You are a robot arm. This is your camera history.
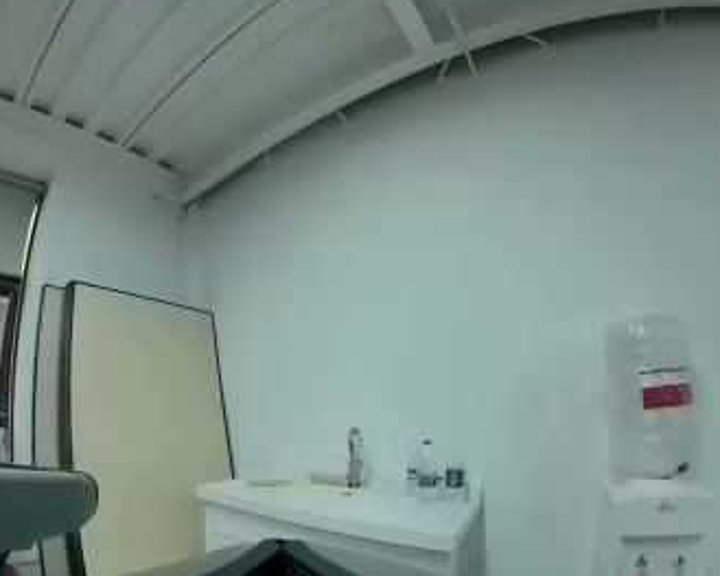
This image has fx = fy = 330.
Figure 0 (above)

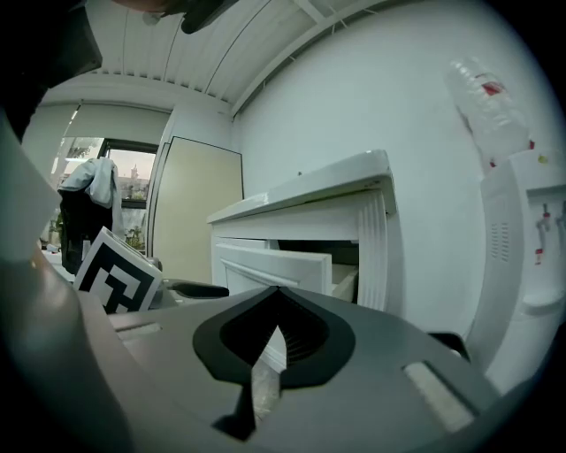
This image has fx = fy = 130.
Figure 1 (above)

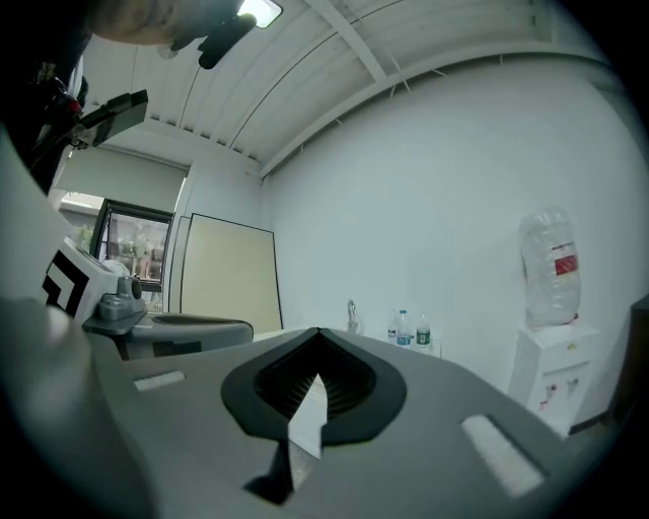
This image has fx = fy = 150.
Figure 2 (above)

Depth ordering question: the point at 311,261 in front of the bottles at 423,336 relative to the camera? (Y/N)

N

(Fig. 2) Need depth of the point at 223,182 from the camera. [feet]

5.3

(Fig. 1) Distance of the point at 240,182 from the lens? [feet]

5.1

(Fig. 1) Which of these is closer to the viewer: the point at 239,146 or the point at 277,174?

point at 277,174

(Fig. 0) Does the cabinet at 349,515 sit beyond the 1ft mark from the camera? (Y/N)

Y

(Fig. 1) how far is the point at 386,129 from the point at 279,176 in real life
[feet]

2.7

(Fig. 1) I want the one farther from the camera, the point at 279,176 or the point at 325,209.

point at 279,176

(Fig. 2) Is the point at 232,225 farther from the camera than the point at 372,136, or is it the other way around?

point at 232,225

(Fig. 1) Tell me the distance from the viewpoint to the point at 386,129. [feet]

1.6

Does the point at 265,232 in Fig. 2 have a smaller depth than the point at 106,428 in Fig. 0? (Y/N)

N

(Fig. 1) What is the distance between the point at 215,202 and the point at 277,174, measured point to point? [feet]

2.3

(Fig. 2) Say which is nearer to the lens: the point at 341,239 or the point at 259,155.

point at 341,239

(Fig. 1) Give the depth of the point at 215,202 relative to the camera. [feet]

4.3

